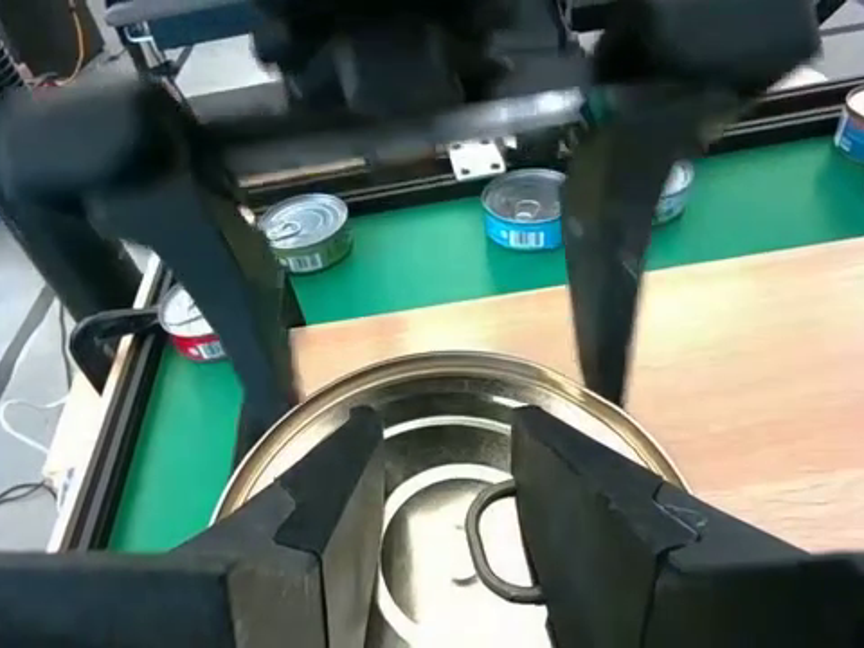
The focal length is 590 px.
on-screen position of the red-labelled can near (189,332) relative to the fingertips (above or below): above
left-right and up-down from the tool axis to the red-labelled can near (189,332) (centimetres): 15.3 left, then 8.2 down
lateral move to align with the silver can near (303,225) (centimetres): 8.7 left
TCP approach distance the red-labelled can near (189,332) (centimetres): 27.6
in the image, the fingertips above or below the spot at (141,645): above
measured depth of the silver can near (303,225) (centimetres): 47.0
